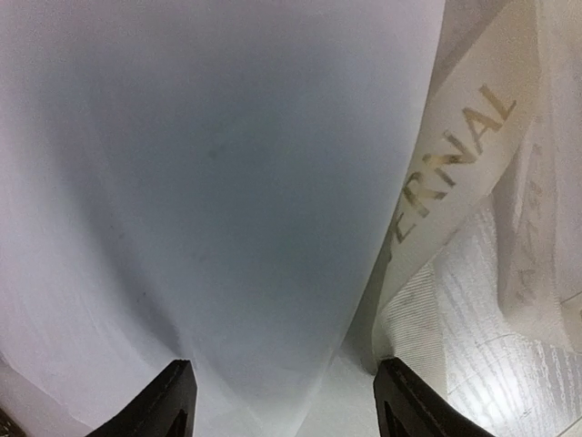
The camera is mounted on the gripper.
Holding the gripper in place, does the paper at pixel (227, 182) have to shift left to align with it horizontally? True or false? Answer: false
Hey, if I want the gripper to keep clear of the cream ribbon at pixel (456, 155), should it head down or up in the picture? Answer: down
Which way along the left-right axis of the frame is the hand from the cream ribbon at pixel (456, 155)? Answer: left
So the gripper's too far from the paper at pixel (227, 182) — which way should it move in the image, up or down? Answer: up
